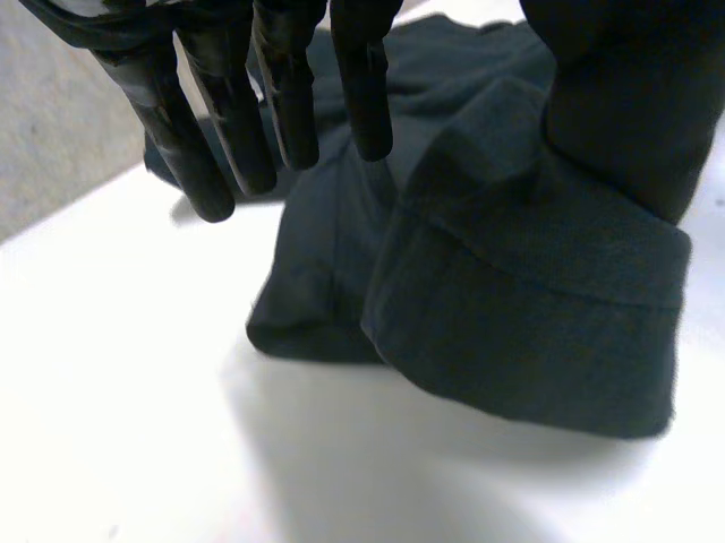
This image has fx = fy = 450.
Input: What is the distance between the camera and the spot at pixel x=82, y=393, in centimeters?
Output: 24.7 cm
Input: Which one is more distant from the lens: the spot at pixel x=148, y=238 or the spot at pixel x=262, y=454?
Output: the spot at pixel x=148, y=238
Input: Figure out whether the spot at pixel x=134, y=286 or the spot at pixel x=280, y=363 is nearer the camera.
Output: the spot at pixel x=280, y=363
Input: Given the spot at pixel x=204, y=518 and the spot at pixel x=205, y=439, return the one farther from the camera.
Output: the spot at pixel x=205, y=439
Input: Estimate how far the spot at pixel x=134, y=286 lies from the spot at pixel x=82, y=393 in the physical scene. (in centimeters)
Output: 10.2 cm
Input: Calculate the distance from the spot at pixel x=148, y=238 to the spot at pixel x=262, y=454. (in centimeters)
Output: 28.6 cm
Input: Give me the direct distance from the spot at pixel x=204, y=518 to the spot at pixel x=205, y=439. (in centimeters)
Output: 3.4 cm
